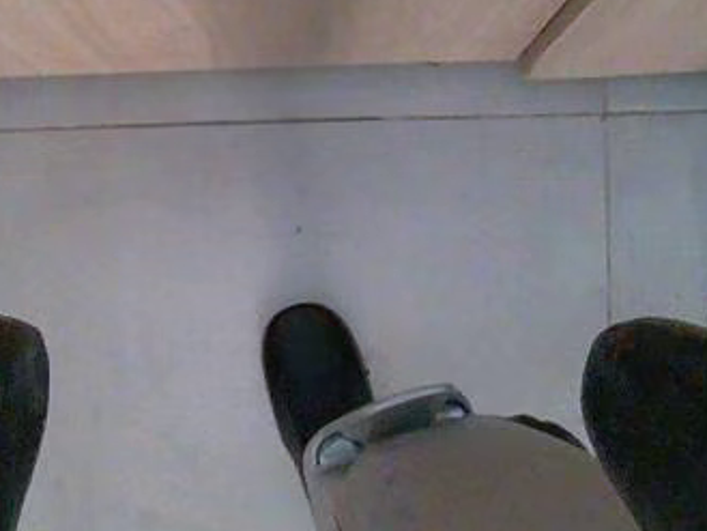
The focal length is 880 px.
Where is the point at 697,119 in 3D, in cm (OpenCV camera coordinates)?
(24.4, -10.4, 65.7)

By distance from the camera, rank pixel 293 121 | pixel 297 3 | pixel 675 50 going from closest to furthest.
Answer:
pixel 297 3
pixel 675 50
pixel 293 121

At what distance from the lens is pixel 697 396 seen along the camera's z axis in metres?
0.08

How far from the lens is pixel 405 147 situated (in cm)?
64.5

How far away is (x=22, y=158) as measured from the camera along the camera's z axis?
0.63 metres

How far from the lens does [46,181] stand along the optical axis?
2.064 feet

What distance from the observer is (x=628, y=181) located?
655 mm

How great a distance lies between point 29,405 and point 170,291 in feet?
1.81

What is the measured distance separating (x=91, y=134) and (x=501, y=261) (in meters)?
0.31

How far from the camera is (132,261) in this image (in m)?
0.63

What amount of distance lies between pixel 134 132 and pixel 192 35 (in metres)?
0.14

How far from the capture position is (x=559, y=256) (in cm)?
65.0

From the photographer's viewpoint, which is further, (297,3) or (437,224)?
(437,224)

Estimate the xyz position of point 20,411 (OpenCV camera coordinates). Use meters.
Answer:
(-0.036, 0.016, 0.090)

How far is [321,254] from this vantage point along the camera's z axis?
2.106 ft

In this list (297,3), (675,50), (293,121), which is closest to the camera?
(297,3)

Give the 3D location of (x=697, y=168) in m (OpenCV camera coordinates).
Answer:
(0.245, -0.068, 0.657)

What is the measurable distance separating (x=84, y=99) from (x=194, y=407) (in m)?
0.24

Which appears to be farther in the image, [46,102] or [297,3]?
[46,102]

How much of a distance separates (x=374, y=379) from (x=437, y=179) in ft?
0.50

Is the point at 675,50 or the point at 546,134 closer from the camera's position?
the point at 675,50

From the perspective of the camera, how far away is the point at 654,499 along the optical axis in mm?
92

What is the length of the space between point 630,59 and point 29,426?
0.56 m
